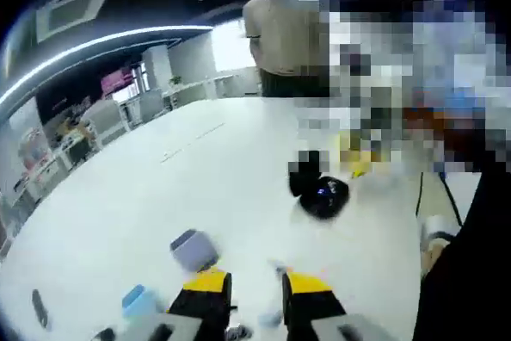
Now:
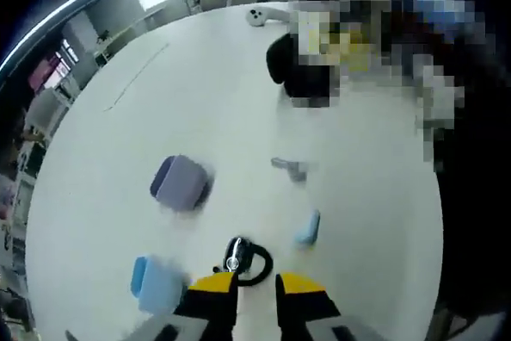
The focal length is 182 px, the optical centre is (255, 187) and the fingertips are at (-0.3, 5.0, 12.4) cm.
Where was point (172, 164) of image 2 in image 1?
[192, 236]
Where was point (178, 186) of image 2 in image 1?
[191, 252]
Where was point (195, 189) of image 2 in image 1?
[203, 259]
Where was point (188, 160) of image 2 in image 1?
[205, 238]
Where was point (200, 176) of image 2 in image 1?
[210, 253]
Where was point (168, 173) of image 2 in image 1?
[187, 241]
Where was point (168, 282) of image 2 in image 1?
[153, 310]
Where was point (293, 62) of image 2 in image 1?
[318, 171]
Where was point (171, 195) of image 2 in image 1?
[184, 256]
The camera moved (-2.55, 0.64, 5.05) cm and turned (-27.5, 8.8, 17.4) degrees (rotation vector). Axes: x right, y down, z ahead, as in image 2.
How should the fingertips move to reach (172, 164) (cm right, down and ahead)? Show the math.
Match in image 1: (192, 236)
Lens distortion: small
Without the rotation = (192, 236) rotated by (27.5, -8.8, -17.4) degrees = (167, 170)
Shift in y = 170 − 164 = 6 px, too small to triangulate
Depth by eye ≈ 15.3 cm
Right of the camera ≈ -7.6 cm
Down from the camera ≈ -2.1 cm
Offset = (right, down, depth) − fingertips = (-7.6, -2.1, 15.3) − (-0.3, 5.0, 12.4) = (-7.3, -7.1, 2.9) cm
Between the fingers? no
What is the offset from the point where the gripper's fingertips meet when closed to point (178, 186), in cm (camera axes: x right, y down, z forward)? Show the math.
Match in image 1: (191, 252)
Lens distortion: small
Without the rotation = (191, 252) rotated by (27.5, -8.8, -17.4) degrees = (173, 184)
Shift in x = 173 − 178 = -5 px, too small to triangulate
Depth by eye ≈ 14.9 cm
Right of the camera ≈ -6.8 cm
Down from the camera ≈ -0.1 cm
Offset = (right, down, depth) − fingertips = (-6.8, -0.1, 14.9) − (-0.3, 5.0, 12.4) = (-6.5, -5.1, 2.5) cm
Between the fingers? no
